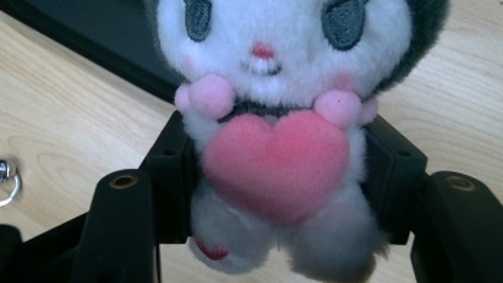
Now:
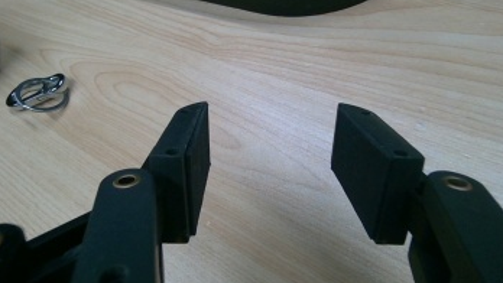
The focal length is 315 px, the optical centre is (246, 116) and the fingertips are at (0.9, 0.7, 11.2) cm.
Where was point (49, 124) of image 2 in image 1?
[14, 205]
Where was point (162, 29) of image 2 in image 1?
[86, 105]
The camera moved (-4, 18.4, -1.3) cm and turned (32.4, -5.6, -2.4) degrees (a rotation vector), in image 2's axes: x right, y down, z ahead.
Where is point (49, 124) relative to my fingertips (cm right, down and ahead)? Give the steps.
In image 1: (14, 205)
Lens distortion: small
Without the rotation = (14, 205) rotated by (-32.4, 5.6, 2.4) degrees = (-30, 431)
Disparity in y = 431 - 124 = 307 px
Pixels from centre = 431 - 116 = 315 px
Depth = (focal length * move down - pixels from centre * move ahead) / disparity = (315 * 18.4 - 315 * (-1.3)) / 307 = (5796 - (-409.5)) / 307 = 6205.5 / 307 = 20.2 cm
Right of the camera = (x - centre x) * depth / focal length = (49 - 246) * 20.2 / 315 = -12.6 cm
Down from the camera = (y - centre y) * depth / focal length = (124 - 116) * 20.2 / 315 = 0.5 cm
Offset = (right, down, depth) - fingertips = (-12.6, 0.5, 20.2) - (0.9, 0.7, 11.2) = (-13.5, -0.2, 9.0) cm
Would closing now pinch that exact spot? no
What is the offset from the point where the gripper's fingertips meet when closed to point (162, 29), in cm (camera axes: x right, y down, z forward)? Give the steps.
In image 1: (86, 105)
Lens distortion: small
Without the rotation = (86, 105) rotated by (-32.4, 5.6, 2.4) degrees = (100, 289)
Disparity in y = 289 - 29 = 260 px
Pixels from centre = 289 - 116 = 173 px
Depth = (focal length * move down - pixels from centre * move ahead) / disparity = (315 * 18.4 - 173 * (-1.3)) / 260 = (5796 - (-224.9)) / 260 = 6020.9 / 260 = 23.2 cm
Right of the camera = (x - centre x) * depth / focal length = (162 - 246) * 23.2 / 315 = -6.2 cm
Down from the camera = (y - centre y) * depth / focal length = (29 - 116) * 23.2 / 315 = -6.4 cm
Offset = (right, down, depth) - fingertips = (-6.2, -6.4, 23.2) - (0.9, 0.7, 11.2) = (-7.1, -7.1, 12.0) cm
Would closing now pinch that exact spot? no
